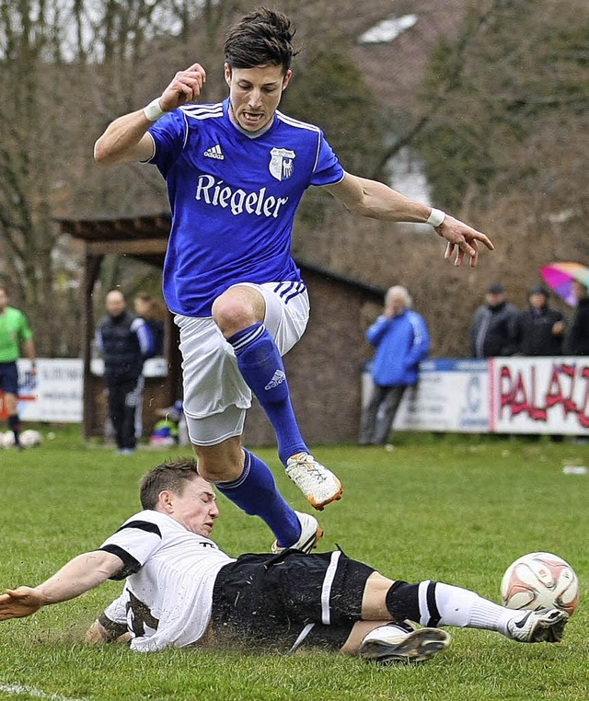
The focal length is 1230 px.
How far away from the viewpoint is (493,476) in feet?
47.0

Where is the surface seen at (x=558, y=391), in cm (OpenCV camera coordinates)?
(357, 55, 1669)

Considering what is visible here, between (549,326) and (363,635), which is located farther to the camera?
(549,326)

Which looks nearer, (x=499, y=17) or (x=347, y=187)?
(x=347, y=187)

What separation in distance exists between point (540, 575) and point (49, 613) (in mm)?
2354

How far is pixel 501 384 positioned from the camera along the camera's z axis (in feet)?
56.8

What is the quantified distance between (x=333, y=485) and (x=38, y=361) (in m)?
18.1

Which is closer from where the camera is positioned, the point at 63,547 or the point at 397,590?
the point at 397,590

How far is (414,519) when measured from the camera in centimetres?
1010

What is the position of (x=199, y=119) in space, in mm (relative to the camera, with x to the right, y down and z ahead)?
(-451, -1097, 5844)

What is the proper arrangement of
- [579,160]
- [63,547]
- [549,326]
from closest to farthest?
[63,547] < [549,326] < [579,160]

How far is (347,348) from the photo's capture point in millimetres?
19719

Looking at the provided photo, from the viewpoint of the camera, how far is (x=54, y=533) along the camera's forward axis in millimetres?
8578

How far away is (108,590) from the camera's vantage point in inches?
259

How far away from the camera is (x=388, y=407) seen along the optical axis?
18219 millimetres

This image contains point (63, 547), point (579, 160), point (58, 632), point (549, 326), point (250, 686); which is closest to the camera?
point (250, 686)

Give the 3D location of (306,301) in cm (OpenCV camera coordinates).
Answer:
(6, -24, 611)

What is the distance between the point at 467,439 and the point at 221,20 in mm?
10762

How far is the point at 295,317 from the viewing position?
596 centimetres

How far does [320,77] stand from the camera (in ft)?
88.3

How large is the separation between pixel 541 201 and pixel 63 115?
996 cm

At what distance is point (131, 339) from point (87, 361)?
10.0ft

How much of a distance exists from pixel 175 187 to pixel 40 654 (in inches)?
90.0
